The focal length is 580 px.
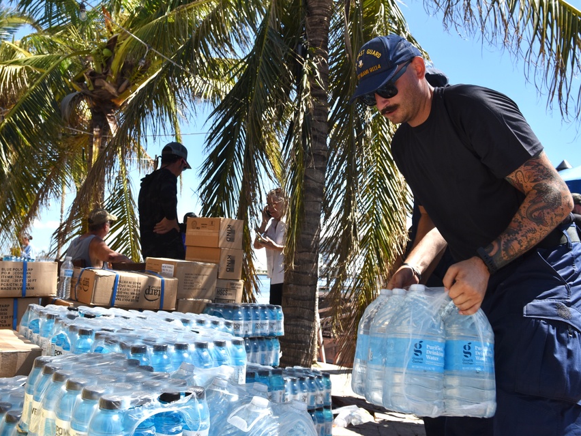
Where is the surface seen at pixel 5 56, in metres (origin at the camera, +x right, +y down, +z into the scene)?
(-8.37, -4.72, 16.72)

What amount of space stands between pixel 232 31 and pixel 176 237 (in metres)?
2.66

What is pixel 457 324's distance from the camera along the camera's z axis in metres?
2.31

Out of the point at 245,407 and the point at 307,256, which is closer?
the point at 245,407

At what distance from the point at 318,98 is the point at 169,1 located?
3095 millimetres

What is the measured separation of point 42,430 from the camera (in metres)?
2.12

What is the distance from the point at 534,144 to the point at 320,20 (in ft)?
17.0

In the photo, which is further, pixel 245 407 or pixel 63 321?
pixel 63 321

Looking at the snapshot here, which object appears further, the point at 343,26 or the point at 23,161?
the point at 23,161

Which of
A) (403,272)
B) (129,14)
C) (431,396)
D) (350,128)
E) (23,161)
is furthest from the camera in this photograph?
(129,14)

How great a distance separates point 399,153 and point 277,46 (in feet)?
13.6

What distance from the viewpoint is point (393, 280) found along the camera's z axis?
8.79 ft

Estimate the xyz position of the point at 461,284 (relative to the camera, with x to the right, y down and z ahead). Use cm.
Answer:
(63, 24, 212)

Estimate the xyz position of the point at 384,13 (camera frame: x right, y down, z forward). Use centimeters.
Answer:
(114, -247, 696)

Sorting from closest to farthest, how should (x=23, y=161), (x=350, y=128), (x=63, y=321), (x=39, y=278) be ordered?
(x=63, y=321), (x=39, y=278), (x=350, y=128), (x=23, y=161)

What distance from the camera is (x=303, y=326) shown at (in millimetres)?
6684

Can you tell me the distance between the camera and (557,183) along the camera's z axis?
2249mm

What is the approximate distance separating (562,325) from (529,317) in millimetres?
126

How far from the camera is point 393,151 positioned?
9.58 ft

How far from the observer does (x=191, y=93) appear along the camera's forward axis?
8.43 metres

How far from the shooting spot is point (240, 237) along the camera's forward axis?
5.81 metres

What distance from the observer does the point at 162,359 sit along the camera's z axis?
9.48 ft

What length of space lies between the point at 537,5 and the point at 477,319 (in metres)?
5.37
